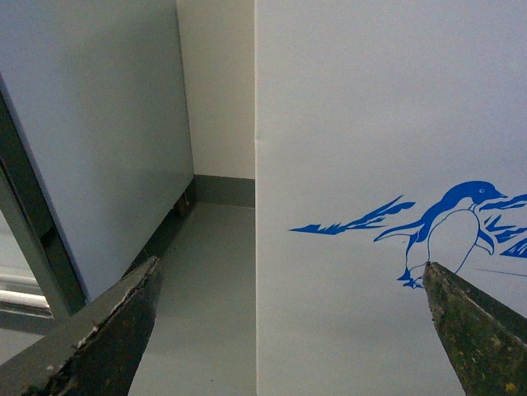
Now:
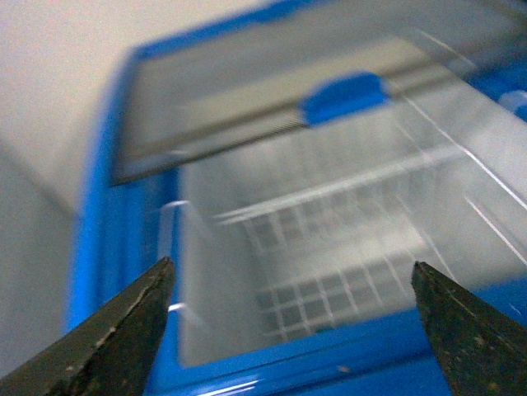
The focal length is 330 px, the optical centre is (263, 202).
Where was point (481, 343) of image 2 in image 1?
on the gripper
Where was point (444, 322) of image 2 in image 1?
on the gripper
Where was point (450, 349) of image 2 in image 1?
on the gripper
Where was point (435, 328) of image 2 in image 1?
on the gripper
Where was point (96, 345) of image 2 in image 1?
on the gripper
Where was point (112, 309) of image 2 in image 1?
on the gripper
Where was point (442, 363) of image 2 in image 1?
on the gripper
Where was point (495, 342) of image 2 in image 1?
on the gripper
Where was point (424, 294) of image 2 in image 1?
on the gripper
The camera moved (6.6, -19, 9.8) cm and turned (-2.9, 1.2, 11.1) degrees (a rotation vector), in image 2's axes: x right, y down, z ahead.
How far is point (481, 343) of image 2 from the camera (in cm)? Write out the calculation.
Same point in image 1: it moves with the camera, so can't triangulate
Depth by eye ≈ 7.1 cm
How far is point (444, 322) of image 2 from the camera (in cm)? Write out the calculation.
Same point in image 1: it moves with the camera, so can't triangulate
Depth by eye ≈ 8.0 cm
